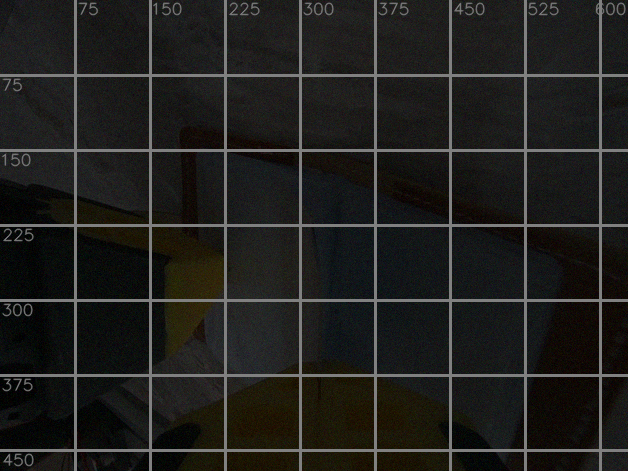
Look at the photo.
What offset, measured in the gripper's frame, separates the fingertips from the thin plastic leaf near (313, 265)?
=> left 1 mm, up 11 mm, forward 38 mm
